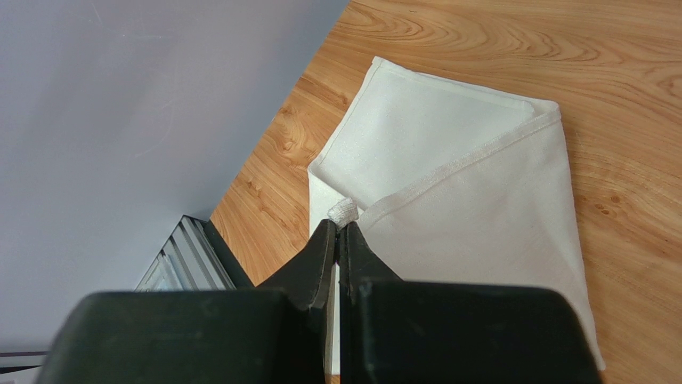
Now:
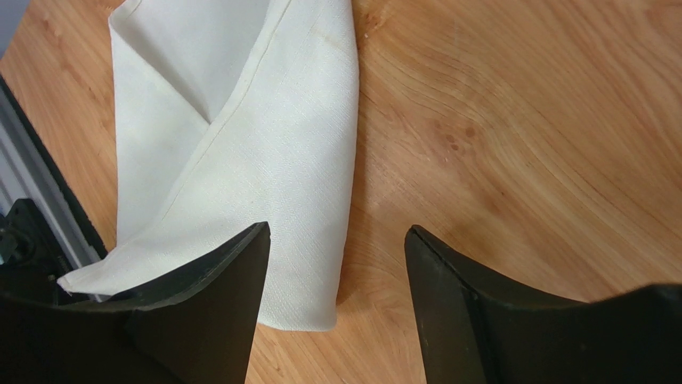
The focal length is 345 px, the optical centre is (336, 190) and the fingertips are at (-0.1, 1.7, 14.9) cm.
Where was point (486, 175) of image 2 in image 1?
[643, 228]
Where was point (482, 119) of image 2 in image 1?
[623, 188]
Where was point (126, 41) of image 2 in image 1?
[320, 179]
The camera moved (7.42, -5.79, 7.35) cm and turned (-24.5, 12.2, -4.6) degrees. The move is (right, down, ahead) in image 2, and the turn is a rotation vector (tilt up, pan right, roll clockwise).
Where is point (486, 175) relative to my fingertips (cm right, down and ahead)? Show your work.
Same point in image 1: (643, 228)
Lens distortion: small
Without the rotation = (643, 228) rotated by (24.5, -12.2, 4.6) degrees = (539, 101)
Shift in y = 101 − 175 = -74 px
Pixels from centre = 101 − 190 = -89 px
Depth = (focal length × move down − pixels from centre × move ahead) ÷ shift = (345 × (-5.79) − (-89) × 7.35) ÷ (-74) = (-1997.55 − (-654.15)) ÷ (-74) = -1343.4 ÷ (-74) = 18.2 cm
Right of the camera = (x − centre x) × depth ÷ focal length = (486 − 336) × 18.2 ÷ 345 = 7.9 cm
Down from the camera = (y − centre y) × depth ÷ focal length = (175 − 190) × 18.2 ÷ 345 = -0.8 cm
Offset = (right, down, depth) − fingertips = (7.9, -0.8, 18.2) − (-0.1, 1.7, 14.9) = (8.0, -2.5, 3.3) cm
Would the fingertips close on that exact spot? no
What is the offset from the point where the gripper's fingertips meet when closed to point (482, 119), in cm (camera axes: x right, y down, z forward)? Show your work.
Same point in image 1: (623, 188)
Lens distortion: small
Without the rotation = (623, 188) rotated by (24.5, -12.2, 4.6) degrees = (537, 62)
Shift in y = 62 − 119 = -57 px
Pixels from centre = 62 − 190 = -128 px
Depth = (focal length × move down − pixels from centre × move ahead) ÷ shift = (345 × (-5.79) − (-128) × 7.35) ÷ (-57) = (-1997.55 − (-940.8)) ÷ (-57) = -1056.75 ÷ (-57) = 18.5 cm
Right of the camera = (x − centre x) × depth ÷ focal length = (482 − 336) × 18.5 ÷ 345 = 7.8 cm
Down from the camera = (y − centre y) × depth ÷ focal length = (119 − 190) × 18.5 ÷ 345 = -3.8 cm
Offset = (right, down, depth) − fingertips = (7.8, -3.8, 18.5) − (-0.1, 1.7, 14.9) = (7.9, -5.5, 3.6) cm
Would the fingertips close on that exact spot? no
